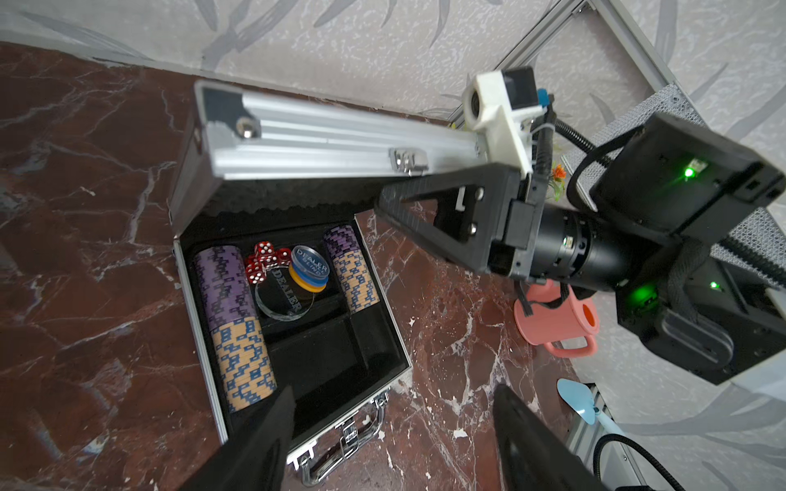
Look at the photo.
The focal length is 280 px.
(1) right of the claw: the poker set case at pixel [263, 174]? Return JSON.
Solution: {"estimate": false}
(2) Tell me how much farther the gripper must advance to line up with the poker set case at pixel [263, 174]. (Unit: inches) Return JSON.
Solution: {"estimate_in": 2.1}
